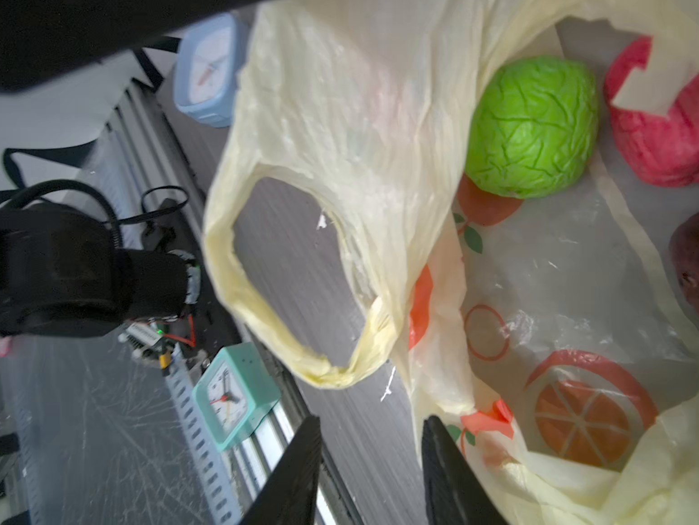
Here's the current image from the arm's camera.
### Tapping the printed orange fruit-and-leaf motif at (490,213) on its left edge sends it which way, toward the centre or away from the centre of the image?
away from the centre

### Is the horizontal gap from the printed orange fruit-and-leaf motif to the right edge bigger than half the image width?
no

